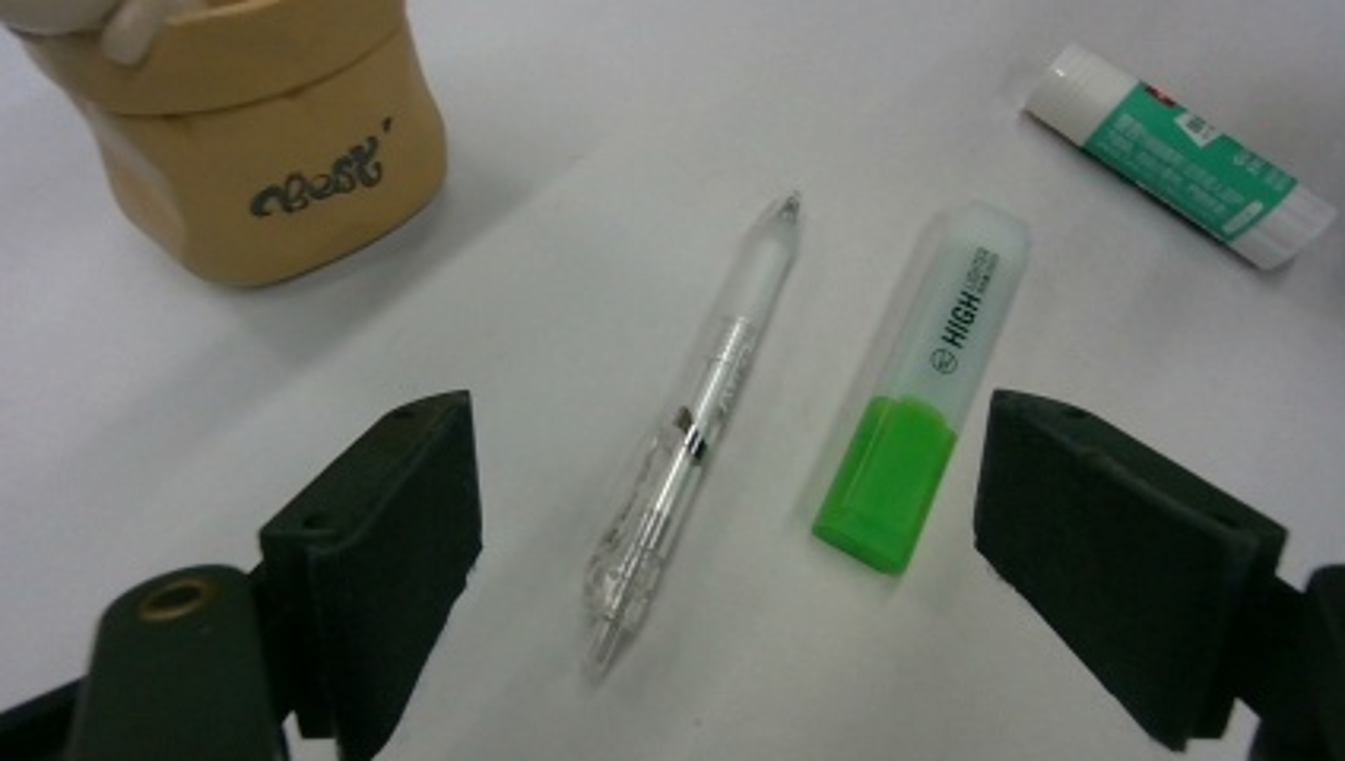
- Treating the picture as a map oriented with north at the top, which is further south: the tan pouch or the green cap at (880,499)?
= the green cap
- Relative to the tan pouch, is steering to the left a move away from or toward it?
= toward
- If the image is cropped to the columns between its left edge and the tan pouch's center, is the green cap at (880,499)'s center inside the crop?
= no
